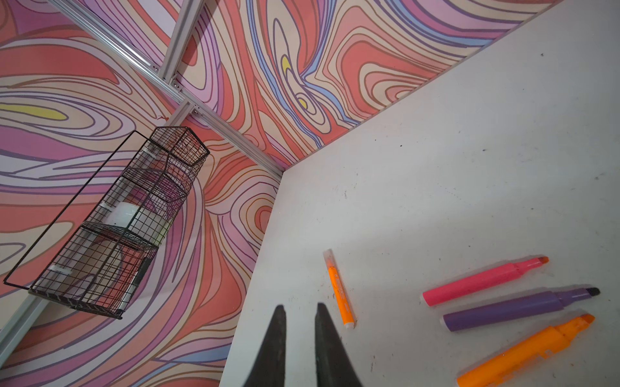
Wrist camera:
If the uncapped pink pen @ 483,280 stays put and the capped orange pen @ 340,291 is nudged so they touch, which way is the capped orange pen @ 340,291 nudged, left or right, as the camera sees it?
Right.

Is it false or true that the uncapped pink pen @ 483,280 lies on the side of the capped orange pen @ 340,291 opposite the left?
True.

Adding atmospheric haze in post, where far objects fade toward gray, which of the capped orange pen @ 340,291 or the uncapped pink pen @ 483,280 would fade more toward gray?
The capped orange pen.

